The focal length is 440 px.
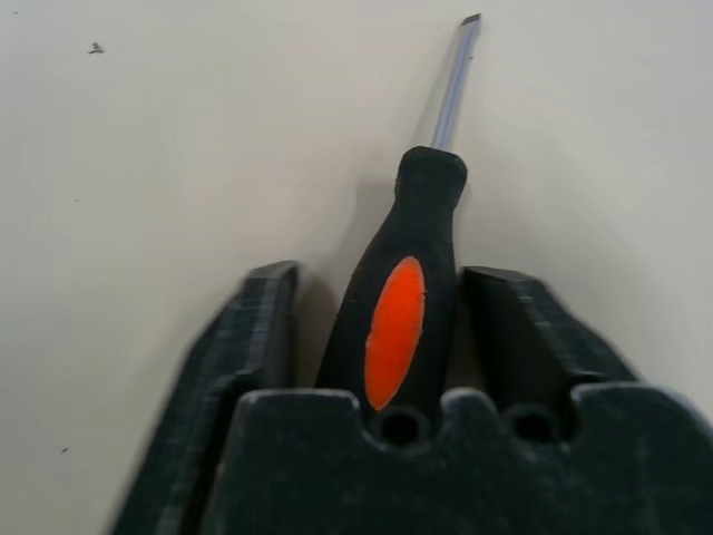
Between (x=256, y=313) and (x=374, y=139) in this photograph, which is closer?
(x=256, y=313)

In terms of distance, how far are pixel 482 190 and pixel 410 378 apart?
60mm

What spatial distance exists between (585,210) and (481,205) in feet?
0.087

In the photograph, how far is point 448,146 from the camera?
0.120 m

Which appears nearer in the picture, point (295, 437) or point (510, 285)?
point (295, 437)

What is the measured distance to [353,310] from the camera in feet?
0.283

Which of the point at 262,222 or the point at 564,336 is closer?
the point at 564,336

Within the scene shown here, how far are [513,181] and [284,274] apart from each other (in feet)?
0.218

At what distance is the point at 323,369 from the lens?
0.279ft

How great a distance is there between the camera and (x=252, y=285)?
0.271 ft

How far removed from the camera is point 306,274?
0.355ft

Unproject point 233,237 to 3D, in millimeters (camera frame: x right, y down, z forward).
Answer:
(-30, -6, 111)

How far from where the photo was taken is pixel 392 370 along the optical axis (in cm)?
7.8

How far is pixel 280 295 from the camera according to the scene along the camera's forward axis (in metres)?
0.083

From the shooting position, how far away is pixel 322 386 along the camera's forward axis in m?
0.085

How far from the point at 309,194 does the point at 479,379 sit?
62 millimetres

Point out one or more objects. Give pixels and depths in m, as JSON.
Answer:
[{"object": "black-and-orange screwdriver", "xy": [403, 312], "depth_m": 0.084}]

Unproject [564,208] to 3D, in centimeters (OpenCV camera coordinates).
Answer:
(5.5, -1.4, 11.4)
